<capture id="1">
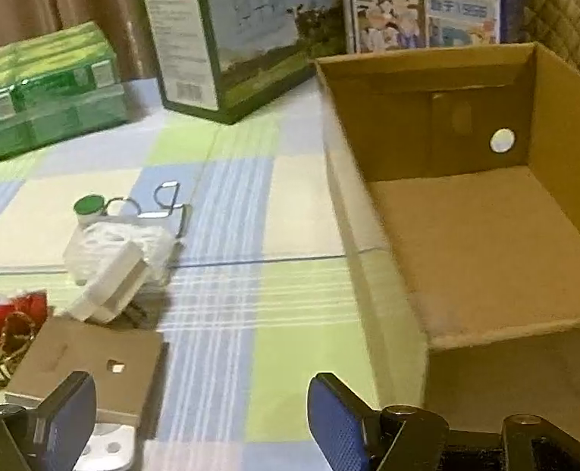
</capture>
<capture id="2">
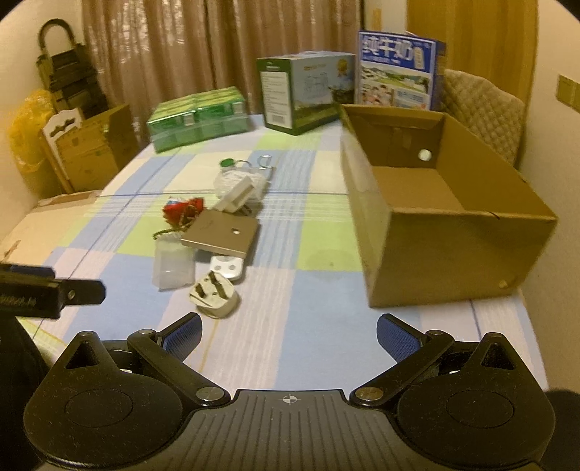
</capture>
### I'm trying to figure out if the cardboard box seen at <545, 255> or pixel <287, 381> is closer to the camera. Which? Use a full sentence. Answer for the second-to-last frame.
Weighing the cardboard box seen at <545, 255> against pixel <287, 381> for camera distance, the nearer is pixel <287, 381>.

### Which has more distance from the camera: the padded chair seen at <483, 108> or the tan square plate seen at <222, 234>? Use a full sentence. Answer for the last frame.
Given the tan square plate seen at <222, 234> and the padded chair seen at <483, 108>, the farther one from the lens is the padded chair.

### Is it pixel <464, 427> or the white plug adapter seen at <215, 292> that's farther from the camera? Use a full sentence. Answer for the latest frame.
In terms of distance to the camera, between pixel <464, 427> and the white plug adapter seen at <215, 292> the larger belongs to the white plug adapter seen at <215, 292>.

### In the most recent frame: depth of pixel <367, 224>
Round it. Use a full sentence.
Pixel <367, 224> appears at a camera distance of 28 centimeters.

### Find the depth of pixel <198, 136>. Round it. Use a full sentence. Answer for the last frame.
The depth of pixel <198, 136> is 65 centimeters.

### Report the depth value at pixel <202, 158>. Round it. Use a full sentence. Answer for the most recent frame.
Pixel <202, 158> is at a depth of 59 centimeters.

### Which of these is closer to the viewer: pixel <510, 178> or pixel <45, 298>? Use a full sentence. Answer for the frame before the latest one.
Of the two, pixel <510, 178> and pixel <45, 298>, the one nearest the camera is pixel <45, 298>.

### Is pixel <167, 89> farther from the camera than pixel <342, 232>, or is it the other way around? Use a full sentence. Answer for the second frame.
Looking at pixel <167, 89> and pixel <342, 232>, the one further back is pixel <167, 89>.

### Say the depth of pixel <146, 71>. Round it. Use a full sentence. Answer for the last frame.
Looking through the camera, pixel <146, 71> is about 132 centimeters away.

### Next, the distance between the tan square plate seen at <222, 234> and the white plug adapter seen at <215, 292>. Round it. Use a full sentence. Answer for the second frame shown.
The white plug adapter seen at <215, 292> lies at a distance from the tan square plate seen at <222, 234> of about 9 centimeters.

